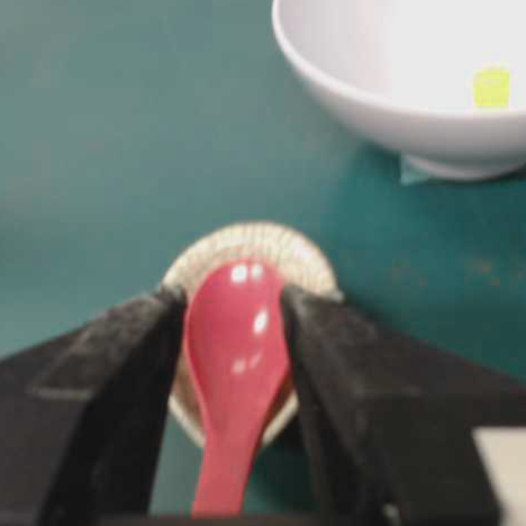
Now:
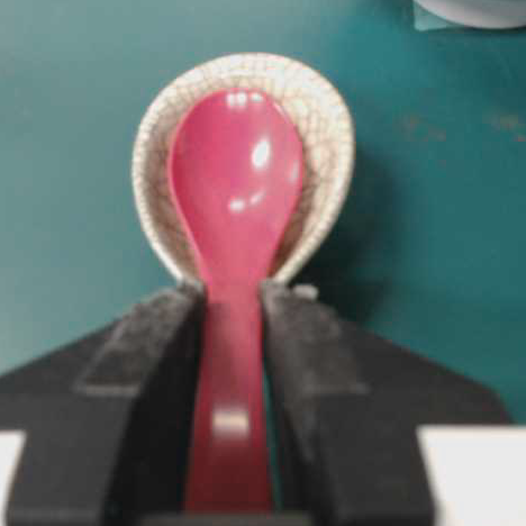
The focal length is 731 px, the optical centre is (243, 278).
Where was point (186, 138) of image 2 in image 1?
[195, 302]
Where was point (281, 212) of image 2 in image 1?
[274, 367]
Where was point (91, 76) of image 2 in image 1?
[122, 241]
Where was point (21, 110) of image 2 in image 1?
[64, 274]
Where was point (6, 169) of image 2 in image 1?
[50, 328]
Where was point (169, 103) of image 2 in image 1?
[182, 272]
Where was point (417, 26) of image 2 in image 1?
[402, 181]
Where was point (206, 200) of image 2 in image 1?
[211, 358]
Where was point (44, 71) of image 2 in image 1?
[83, 238]
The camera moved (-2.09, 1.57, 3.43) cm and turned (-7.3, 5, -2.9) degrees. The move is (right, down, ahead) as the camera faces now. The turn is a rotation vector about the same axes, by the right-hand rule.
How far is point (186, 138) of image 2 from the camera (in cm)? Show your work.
Same point in image 1: (195, 302)
Lens distortion: small
Without the rotation = (195, 302) rotated by (7.3, -5, 2.9) degrees = (131, 204)
Shift in y = 204 − 138 = 66 px
Pixels from centre = 204 − 278 = -74 px
Depth = (focal length × move down − pixels from centre × move ahead) / shift = (731 × 1.57 − (-74) × 3.43) / 66 = (1147.67 − (-253.82)) / 66 = 1401.49 / 66 = 21.2 cm
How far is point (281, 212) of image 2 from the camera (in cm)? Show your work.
Same point in image 1: (274, 367)
Lens distortion: small
Without the rotation = (274, 367) rotated by (7.3, -5, 2.9) degrees = (208, 273)
Shift in x = 208 − 281 = -73 px
Pixels from centre = 208 − 243 = -35 px
Depth = (focal length × move right − pixels from centre × move ahead) / shift = (731 × (-2.09) − (-35) × 3.43) / (-73) = (-1527.79 − (-120.05)) / (-73) = -1407.74 / (-73) = 19.3 cm
